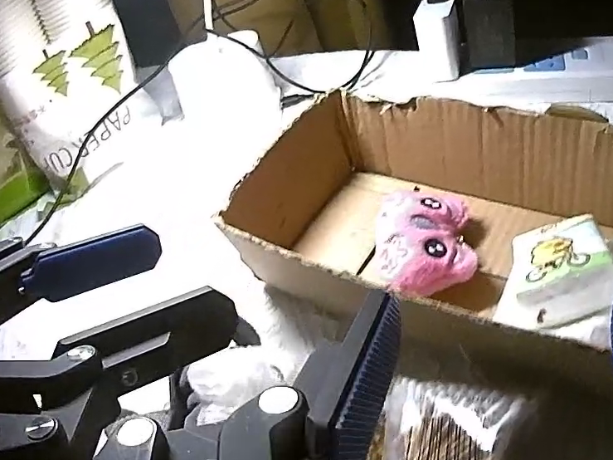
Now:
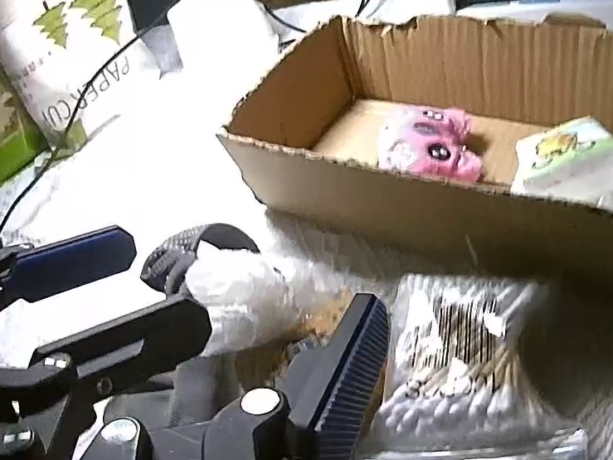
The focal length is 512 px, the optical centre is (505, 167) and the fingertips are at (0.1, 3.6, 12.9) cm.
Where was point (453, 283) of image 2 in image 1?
[445, 392]
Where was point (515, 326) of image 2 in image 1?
[502, 440]
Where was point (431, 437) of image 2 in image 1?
out of view
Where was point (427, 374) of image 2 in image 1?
out of view
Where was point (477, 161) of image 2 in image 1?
[473, 256]
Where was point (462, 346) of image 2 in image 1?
[451, 457]
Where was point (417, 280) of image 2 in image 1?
[410, 386]
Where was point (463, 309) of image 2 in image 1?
[453, 420]
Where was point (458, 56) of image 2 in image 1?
[457, 140]
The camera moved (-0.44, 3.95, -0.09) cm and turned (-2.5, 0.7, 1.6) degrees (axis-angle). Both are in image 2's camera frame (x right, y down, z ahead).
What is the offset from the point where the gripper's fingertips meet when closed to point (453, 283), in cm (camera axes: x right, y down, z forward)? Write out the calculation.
Same point in image 1: (445, 392)
Lens distortion: too large to triangulate
Depth ≈ 20.5 cm
Right of the camera ≈ -2.2 cm
Down from the camera ≈ 4.8 cm
Offset = (right, down, depth) − fingertips = (-2.2, 4.8, 20.5) − (0.1, 3.6, 12.9) = (-2.3, 1.2, 7.6) cm
Between the fingers? no
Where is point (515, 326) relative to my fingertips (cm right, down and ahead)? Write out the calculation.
Same point in image 1: (502, 440)
Lens distortion: too large to triangulate
Depth ≈ 18.6 cm
Right of the camera ≈ 0.4 cm
Down from the camera ≈ 6.0 cm
Offset = (right, down, depth) − fingertips = (0.4, 6.0, 18.6) − (0.1, 3.6, 12.9) = (0.3, 2.4, 5.7) cm
Between the fingers? no
